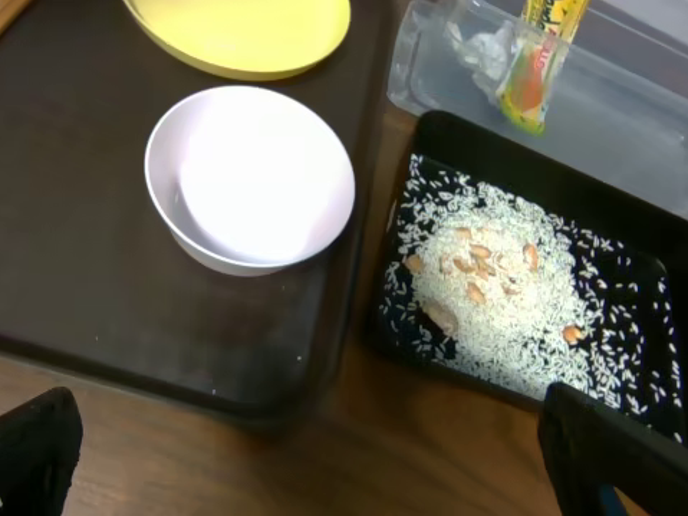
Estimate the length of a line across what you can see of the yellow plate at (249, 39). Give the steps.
True size ≈ 14.5 cm
Edges: (154, 39), (342, 39)
Size in the image = 342 − 154 = 188 px
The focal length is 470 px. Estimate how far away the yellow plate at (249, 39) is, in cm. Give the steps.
Depth = focal length × true size / size in the image = 470 × 14.5 / 188 = 36.2 cm
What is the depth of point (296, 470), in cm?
25.3
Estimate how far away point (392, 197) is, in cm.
34.4
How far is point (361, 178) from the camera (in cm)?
34.2
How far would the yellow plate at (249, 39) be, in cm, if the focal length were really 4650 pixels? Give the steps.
Depth = focal length × true size / size in the image = 4650 × 14.5 / 188 = 358.6 cm
